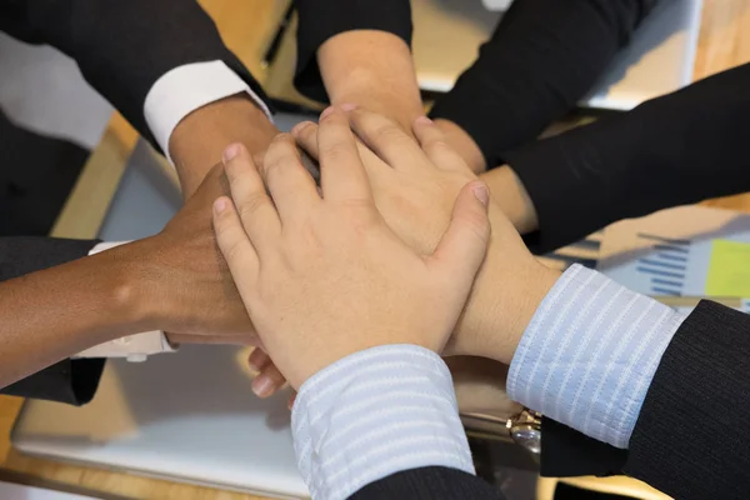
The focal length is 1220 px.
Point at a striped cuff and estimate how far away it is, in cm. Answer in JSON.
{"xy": [591, 355], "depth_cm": 77.1}
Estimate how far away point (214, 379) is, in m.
0.971
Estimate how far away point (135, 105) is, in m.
0.985
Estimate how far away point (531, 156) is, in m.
0.943
